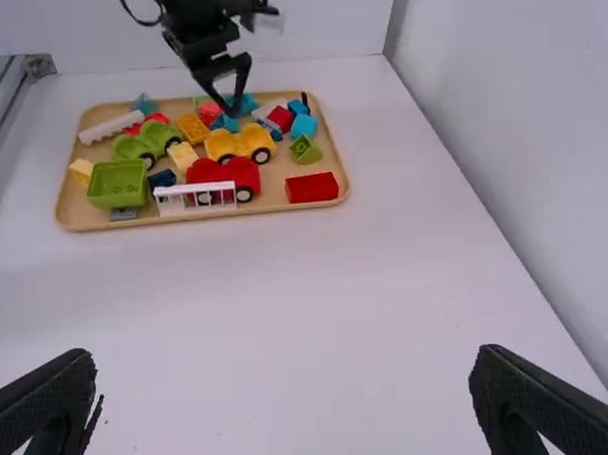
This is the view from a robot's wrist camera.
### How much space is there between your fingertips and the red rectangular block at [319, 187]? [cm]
43

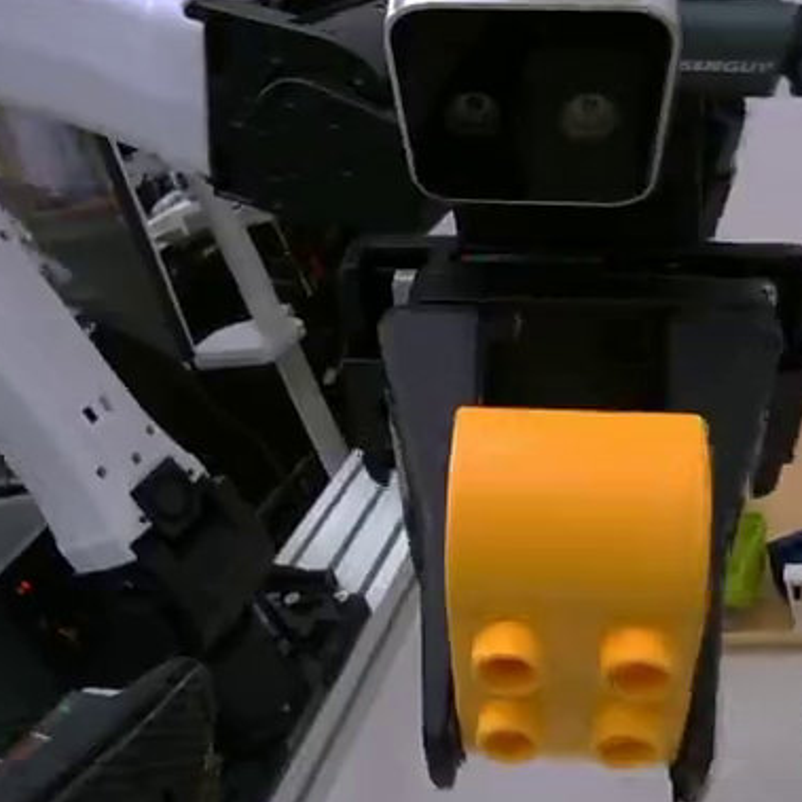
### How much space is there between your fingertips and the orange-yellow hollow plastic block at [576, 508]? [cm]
2

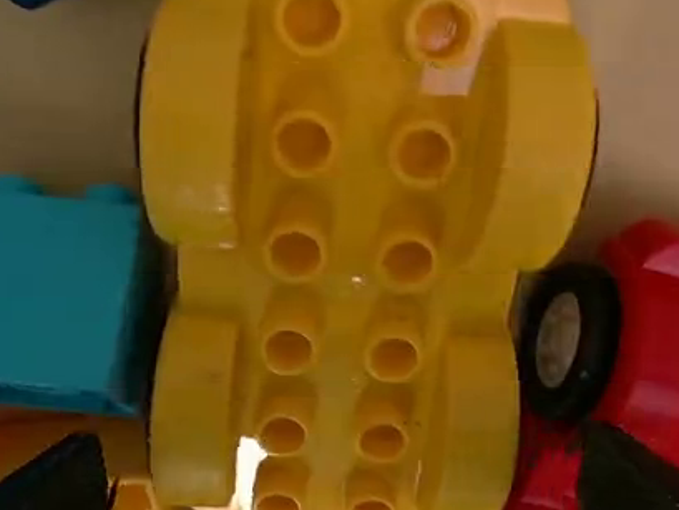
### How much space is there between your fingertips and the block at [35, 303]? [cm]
5

